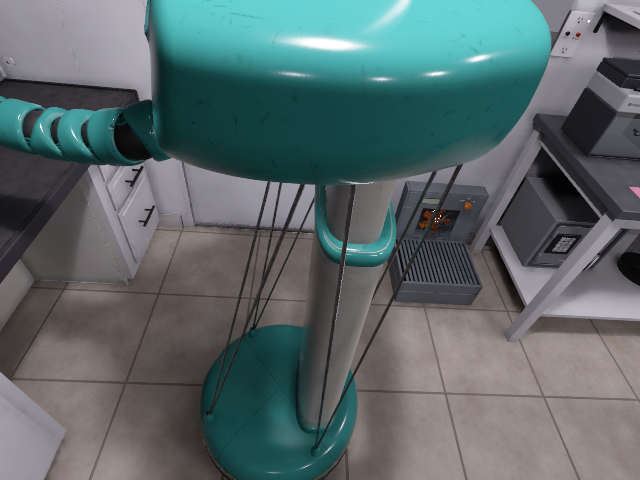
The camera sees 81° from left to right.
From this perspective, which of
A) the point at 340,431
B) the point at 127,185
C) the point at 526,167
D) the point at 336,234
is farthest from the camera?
the point at 526,167

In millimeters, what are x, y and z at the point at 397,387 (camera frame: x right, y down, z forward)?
(311, 591, 1489)

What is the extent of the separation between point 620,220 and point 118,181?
5.769 ft

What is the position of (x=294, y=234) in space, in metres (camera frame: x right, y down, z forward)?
(-0.141, -0.030, 2.048)

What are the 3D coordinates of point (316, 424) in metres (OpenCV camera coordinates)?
(-0.010, 0.552, 1.111)

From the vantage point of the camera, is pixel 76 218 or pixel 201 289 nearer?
pixel 76 218

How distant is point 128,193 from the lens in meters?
1.58

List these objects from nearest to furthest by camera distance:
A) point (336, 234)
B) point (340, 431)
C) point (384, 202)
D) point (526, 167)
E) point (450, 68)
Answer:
point (450, 68) < point (384, 202) < point (336, 234) < point (340, 431) < point (526, 167)

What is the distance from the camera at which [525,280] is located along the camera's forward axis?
1.70m

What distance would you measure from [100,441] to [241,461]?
0.54 m

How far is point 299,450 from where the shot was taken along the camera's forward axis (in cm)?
111.6

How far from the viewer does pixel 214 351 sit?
1.52 m

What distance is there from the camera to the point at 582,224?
1.56 metres

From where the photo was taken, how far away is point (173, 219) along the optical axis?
196.9 centimetres

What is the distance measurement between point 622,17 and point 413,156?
4.758 feet

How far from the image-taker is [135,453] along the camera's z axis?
1243 mm

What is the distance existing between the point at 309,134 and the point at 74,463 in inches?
58.09

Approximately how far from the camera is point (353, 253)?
57.5cm

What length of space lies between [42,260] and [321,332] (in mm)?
1459

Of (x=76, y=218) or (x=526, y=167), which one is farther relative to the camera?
(x=526, y=167)

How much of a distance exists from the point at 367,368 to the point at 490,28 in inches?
56.70

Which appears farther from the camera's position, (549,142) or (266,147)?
(549,142)

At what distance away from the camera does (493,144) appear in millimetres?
354
